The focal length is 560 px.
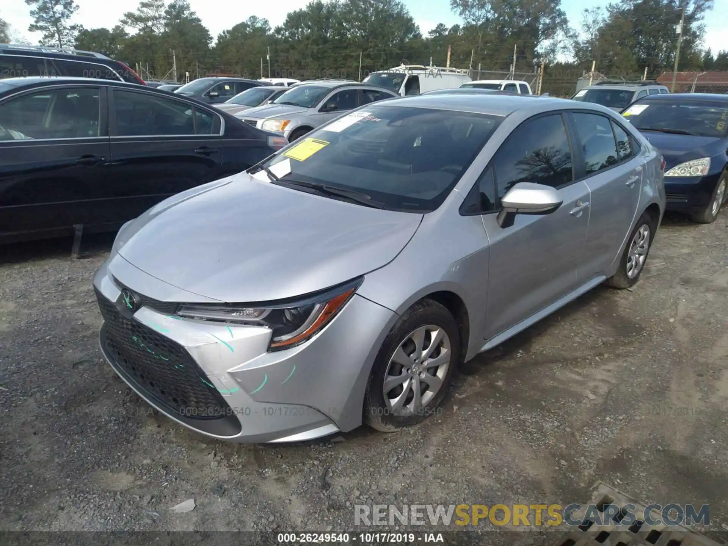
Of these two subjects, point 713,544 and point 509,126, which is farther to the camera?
point 509,126

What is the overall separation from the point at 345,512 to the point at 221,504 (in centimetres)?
53

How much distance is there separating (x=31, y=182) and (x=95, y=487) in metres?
3.14

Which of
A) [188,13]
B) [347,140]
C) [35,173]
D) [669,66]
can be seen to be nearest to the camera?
[347,140]

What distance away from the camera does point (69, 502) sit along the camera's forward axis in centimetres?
236

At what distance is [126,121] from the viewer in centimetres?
516

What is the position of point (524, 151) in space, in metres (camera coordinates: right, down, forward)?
(0.96, -0.72, 3.37)

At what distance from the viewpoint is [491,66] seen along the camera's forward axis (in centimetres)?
5234

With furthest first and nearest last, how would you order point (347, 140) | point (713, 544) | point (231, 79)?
point (231, 79) → point (347, 140) → point (713, 544)

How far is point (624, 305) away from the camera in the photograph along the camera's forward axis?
4707 mm

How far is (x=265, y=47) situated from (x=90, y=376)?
63436mm

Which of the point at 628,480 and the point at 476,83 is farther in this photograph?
the point at 476,83

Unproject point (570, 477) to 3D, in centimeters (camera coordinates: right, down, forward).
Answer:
(98, 97, 267)

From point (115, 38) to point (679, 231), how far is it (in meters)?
67.3

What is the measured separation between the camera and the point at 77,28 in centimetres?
5316

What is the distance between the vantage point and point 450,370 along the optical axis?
9.91ft

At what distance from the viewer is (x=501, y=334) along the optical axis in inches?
132

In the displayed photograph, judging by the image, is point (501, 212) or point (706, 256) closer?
point (501, 212)

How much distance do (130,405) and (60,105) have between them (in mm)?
3106

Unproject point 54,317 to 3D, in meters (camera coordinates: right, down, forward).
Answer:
(-2.17, 0.31, 3.95)

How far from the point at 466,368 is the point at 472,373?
0.06m

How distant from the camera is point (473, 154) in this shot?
3.13m

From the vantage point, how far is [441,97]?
3871 mm
